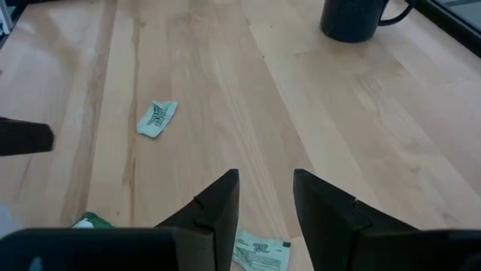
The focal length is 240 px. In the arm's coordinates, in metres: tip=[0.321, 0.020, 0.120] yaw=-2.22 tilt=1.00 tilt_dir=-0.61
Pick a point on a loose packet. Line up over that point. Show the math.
Loose packet: at (258, 252)
Spot straight below the gripper: (264, 245)
Offset right in the image ≈ -0.005 m
Offset up in the image ≈ -0.006 m
Image right, in the arm's axes = (cos(yaw), sin(yaw)) = (cos(-2.22), sin(-2.22)) = (-0.605, -0.797)
Image up, in the arm's axes = (-sin(yaw), cos(yaw)) = (0.797, -0.605)
Move = offset right × image right + offset up × image up = -0.005 × (-0.605, -0.797) + (-0.006) × (0.797, -0.605) = (-0.002, 0.008) m
Target = tip + move = (0.321, 0.020) + (-0.002, 0.008) = (0.319, 0.028) m
Distance to move = √((-0.002)² + 0.008²) = 0.008 m
Lined up before the move (within 0.02 m)? 0.008 < 0.02, so yes
